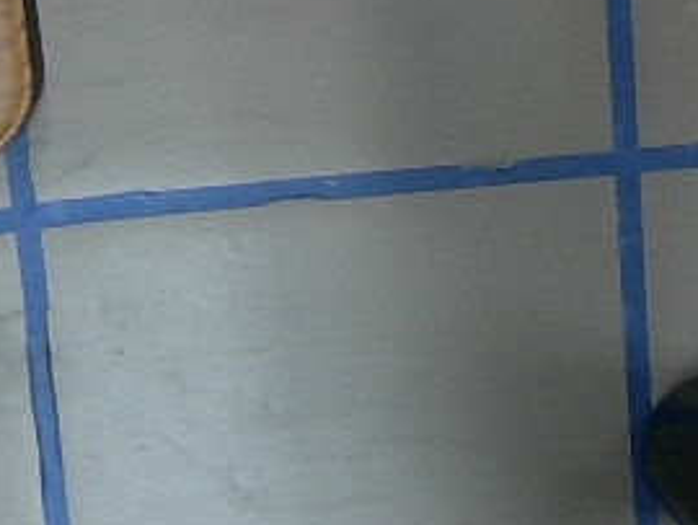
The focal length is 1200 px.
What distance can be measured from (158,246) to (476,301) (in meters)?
0.130

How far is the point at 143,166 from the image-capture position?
1.562 feet

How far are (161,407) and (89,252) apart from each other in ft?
0.229

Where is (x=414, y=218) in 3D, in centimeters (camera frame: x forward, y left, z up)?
(48.2, -2.6, 1.8)

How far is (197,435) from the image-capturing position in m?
0.489

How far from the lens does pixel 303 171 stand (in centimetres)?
47.8

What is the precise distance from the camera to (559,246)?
48.5 centimetres

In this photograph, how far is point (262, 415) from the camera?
489mm

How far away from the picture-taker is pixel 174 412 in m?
0.488

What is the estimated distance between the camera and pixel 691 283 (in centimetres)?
48.9

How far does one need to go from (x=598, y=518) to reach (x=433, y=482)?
0.231 feet

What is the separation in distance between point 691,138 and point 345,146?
0.456 ft

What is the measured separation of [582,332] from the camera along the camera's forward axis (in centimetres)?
49.0

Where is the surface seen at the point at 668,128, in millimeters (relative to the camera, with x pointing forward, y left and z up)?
(481, -128, 54)

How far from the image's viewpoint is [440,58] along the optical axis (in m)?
0.475

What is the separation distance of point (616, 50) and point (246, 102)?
148mm

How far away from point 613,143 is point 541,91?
3.6 centimetres

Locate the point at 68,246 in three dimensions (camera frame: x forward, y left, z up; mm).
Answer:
(479, 113, 6)
